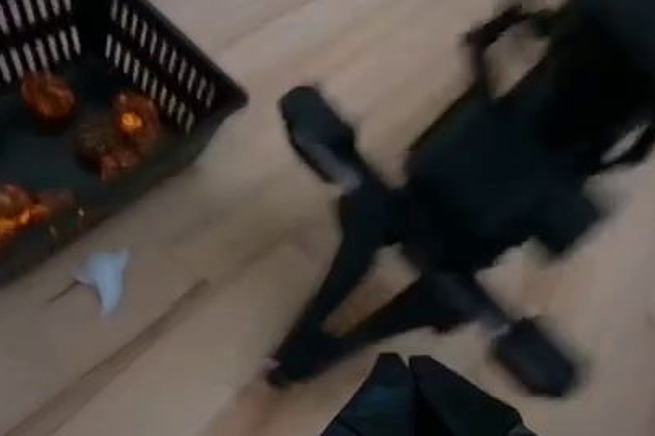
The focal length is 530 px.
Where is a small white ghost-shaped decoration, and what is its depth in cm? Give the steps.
Location: (101, 273)
Opposite edges: (93, 254), (122, 293)
Apparent size = sqrt((122 - 93)^2 + (293 - 254)^2) = 49 px
True size: about 2.5 cm
Distance from the camera = focal length * true size / apparent size = 530 * 2.5 / 49 = 27.0 cm
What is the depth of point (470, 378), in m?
0.318
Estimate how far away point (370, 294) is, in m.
0.314
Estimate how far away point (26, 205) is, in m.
0.251
